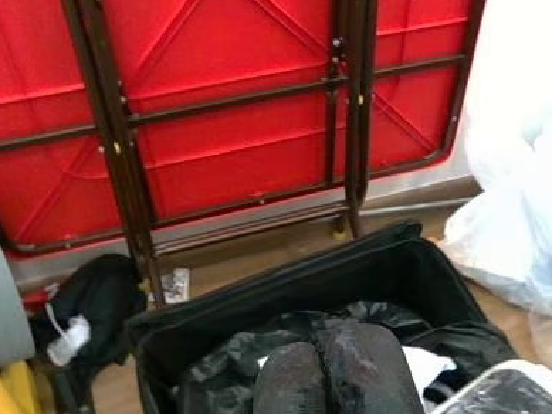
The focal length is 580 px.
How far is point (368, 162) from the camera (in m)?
1.019
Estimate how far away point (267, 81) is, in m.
0.924
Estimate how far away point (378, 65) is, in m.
0.976
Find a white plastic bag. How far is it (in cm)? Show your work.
Position in the image: (508, 240)
Endpoints: (508, 133), (509, 301)
Span in the image = √((509 - 508)² + (301 - 133)²) = 168 px
Actual span ≈ 33.4 cm
Depth = focal length · actual span / span in the image = 580 · 33.4 / 168 = 115.3 cm
